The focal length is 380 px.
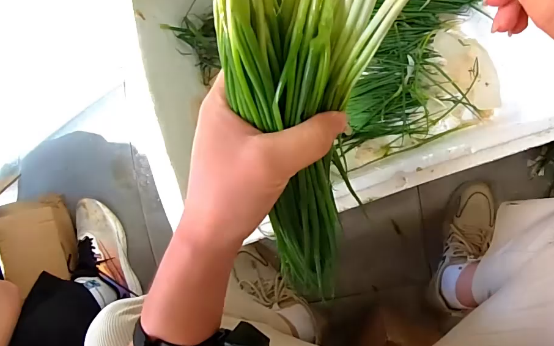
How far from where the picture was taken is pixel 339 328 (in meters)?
0.696

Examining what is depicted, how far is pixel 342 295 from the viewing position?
0.741 meters

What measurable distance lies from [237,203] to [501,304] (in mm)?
377

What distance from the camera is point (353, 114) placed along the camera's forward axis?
66.5cm

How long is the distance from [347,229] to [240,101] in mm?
553

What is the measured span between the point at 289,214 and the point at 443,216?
0.520 meters

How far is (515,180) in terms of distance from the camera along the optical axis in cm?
67.0

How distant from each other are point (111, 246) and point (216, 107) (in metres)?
0.675

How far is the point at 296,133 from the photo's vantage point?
214 millimetres

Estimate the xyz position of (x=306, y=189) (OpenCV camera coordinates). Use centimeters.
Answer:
(2.0, 1.1, 25.6)

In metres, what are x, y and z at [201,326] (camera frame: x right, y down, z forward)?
(-0.058, 0.104, 0.249)

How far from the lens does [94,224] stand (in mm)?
764

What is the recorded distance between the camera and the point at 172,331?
0.795ft

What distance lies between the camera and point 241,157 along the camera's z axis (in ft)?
0.707

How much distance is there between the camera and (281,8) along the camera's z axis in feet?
0.682

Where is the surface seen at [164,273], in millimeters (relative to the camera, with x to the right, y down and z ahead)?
(-79, 64, 241)
